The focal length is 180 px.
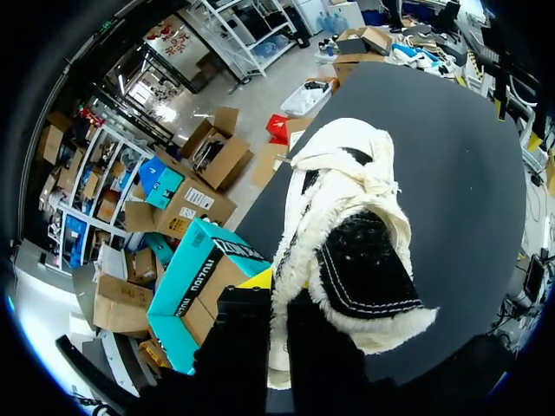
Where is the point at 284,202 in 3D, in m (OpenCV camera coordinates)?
(0.014, -0.003, 0.448)

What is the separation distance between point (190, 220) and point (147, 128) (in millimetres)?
1437

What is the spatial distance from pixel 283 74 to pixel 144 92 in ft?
12.398

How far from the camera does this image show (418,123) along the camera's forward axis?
0.341 metres

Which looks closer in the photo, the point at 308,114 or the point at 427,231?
the point at 427,231

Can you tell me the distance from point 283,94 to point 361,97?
1.842 metres

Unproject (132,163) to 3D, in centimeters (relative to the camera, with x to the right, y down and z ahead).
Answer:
(-175.2, -48.2, 163.2)

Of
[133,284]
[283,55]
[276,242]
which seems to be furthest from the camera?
[283,55]

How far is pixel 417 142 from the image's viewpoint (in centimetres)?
33.0

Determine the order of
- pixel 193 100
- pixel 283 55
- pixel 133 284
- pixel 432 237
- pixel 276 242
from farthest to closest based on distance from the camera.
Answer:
pixel 193 100 > pixel 283 55 > pixel 133 284 > pixel 276 242 > pixel 432 237

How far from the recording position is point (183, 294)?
408 millimetres

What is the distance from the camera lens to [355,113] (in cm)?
44.6

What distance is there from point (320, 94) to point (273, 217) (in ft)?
4.159

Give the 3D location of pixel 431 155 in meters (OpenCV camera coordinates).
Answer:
(0.351, -0.111, 0.303)

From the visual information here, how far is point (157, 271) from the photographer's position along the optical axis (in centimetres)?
123.9

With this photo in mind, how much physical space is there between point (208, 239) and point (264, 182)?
2.084ft

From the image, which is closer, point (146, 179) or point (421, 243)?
point (421, 243)

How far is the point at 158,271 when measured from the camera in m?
1.240

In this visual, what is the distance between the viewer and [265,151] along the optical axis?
108.9cm

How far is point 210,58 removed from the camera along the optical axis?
110.08 inches

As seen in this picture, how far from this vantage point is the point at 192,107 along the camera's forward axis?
345.8 centimetres

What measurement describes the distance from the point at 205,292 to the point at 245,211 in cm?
111.9

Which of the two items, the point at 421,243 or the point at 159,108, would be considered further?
the point at 159,108
